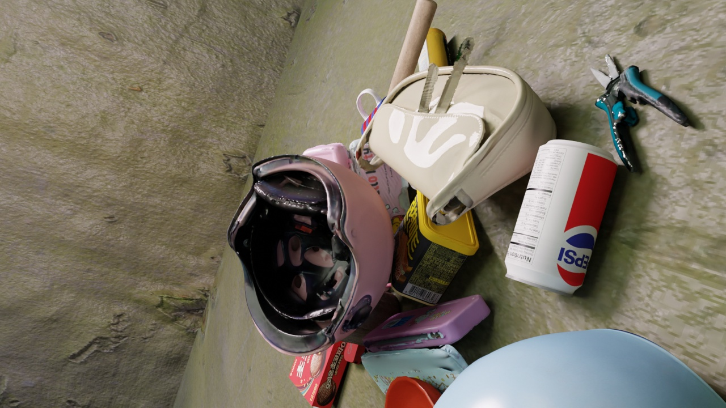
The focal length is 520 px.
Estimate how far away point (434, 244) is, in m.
0.628
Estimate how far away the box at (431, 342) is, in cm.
64.4
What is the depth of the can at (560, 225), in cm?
47.9
